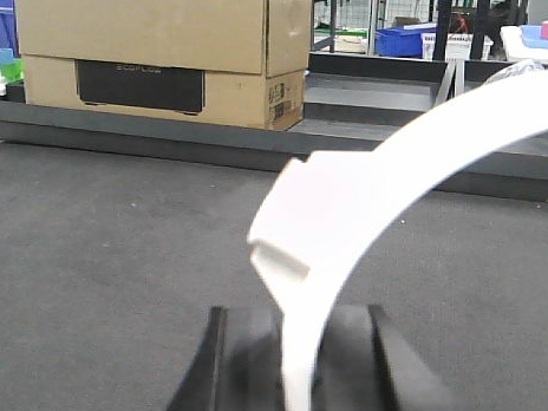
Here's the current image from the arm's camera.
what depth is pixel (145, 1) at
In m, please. 0.954 m.
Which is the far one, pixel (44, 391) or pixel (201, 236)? Pixel (201, 236).
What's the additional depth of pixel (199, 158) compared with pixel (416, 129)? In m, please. 0.916 m.
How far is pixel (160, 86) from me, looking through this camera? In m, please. 1.032 m.
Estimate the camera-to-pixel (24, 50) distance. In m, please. 1.063 m.
